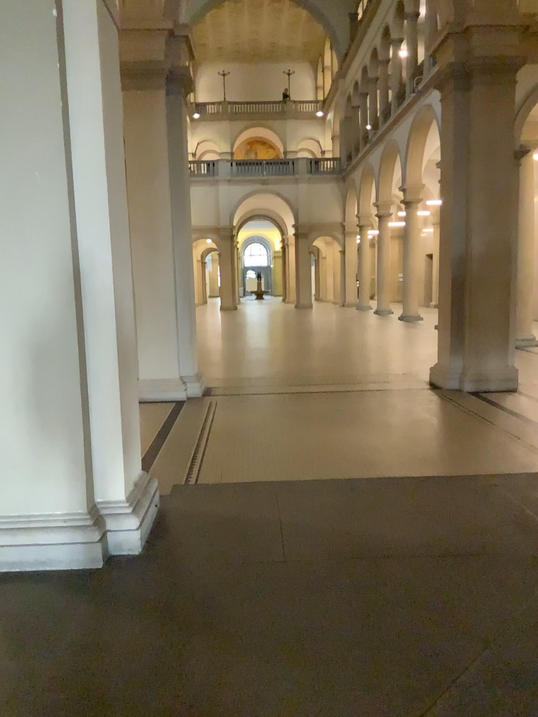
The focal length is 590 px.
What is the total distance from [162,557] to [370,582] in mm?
1153

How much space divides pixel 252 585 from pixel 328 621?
1.57 feet

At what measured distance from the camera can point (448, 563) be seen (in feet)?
10.4

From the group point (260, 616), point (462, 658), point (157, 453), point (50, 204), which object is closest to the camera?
point (462, 658)

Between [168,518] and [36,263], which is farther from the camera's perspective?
[168,518]

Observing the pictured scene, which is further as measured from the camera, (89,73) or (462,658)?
(89,73)

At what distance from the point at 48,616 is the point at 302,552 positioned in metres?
1.36

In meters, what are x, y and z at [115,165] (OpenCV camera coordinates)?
(-0.85, -1.03, 3.30)

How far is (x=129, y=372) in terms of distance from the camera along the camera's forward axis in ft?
11.6

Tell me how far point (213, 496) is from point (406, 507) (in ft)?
4.41

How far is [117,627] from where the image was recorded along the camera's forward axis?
2650mm

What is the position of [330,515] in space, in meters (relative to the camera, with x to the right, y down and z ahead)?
(0.41, 1.07, 3.87)

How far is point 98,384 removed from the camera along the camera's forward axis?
10.9ft

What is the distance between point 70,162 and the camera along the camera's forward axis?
3105mm

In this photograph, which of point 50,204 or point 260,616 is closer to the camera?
point 260,616

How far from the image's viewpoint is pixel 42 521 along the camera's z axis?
3.29 metres

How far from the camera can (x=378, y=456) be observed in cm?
494

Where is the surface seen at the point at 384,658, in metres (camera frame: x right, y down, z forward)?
(0.47, 1.25, 2.41)

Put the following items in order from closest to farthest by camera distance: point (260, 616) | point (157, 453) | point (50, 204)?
1. point (260, 616)
2. point (50, 204)
3. point (157, 453)

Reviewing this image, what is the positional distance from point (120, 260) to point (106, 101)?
0.86 metres

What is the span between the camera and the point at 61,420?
3.25 m

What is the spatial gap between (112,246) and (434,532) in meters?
2.51

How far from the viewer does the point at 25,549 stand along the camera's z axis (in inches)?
128
